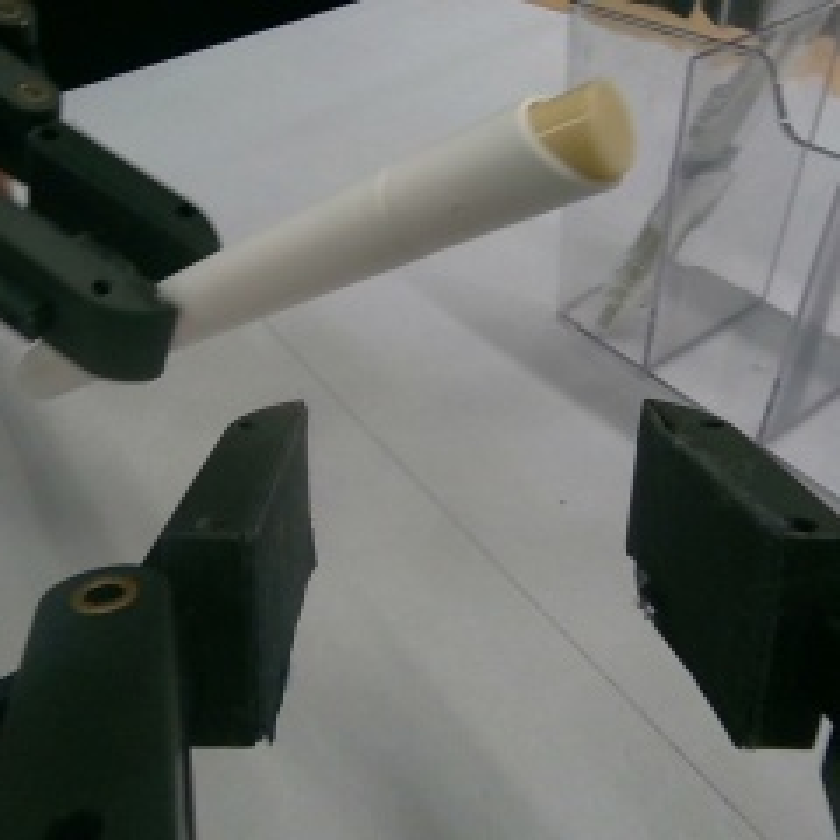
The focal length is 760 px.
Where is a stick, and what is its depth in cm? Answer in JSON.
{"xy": [400, 211], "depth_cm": 10.4}
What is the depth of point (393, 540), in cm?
20.1
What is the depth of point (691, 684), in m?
0.165
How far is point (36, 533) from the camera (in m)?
0.215
